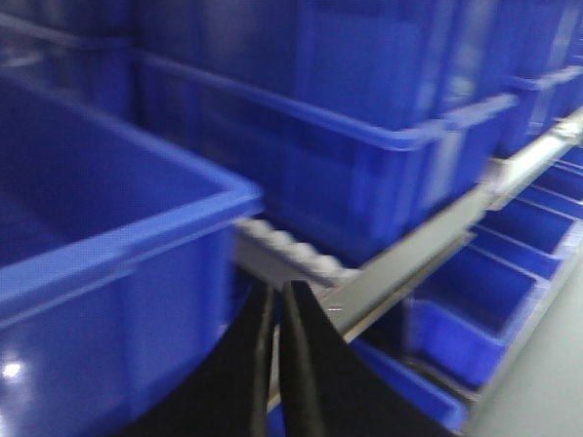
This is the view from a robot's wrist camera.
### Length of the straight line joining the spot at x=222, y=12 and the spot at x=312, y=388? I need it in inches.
22.7

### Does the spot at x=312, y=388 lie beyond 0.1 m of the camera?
No.

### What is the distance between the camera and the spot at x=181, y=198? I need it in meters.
0.375

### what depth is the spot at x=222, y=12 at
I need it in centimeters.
57.4

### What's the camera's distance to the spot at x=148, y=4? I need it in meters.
0.657

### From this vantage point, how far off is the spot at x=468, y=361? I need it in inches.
39.9

